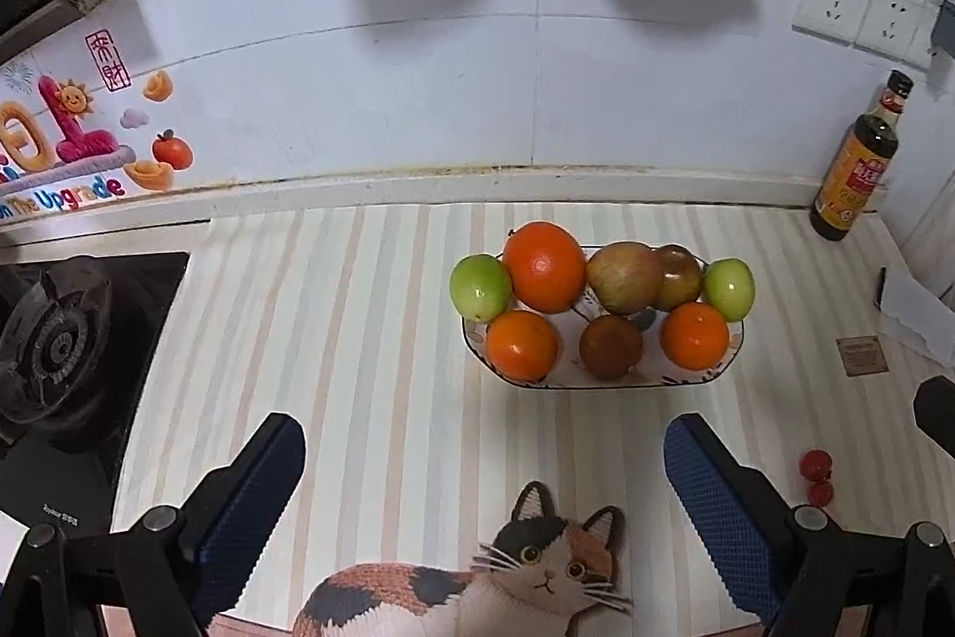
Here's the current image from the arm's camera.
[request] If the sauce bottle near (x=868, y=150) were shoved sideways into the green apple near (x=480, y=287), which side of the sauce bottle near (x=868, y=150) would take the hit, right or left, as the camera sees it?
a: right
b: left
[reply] b
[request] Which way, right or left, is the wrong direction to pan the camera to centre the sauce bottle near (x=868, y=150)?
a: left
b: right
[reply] a
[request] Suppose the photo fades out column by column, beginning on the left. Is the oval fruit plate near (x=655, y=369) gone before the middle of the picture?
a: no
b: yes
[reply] a
